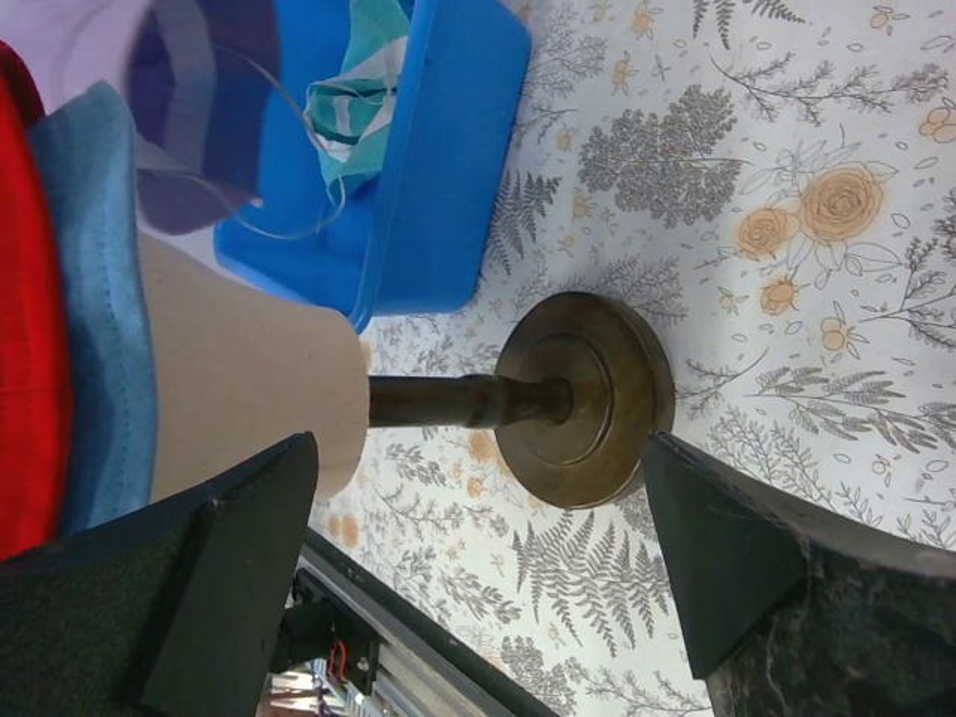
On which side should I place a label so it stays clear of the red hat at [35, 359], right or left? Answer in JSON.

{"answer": "right"}

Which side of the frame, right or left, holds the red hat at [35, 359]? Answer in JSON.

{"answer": "left"}

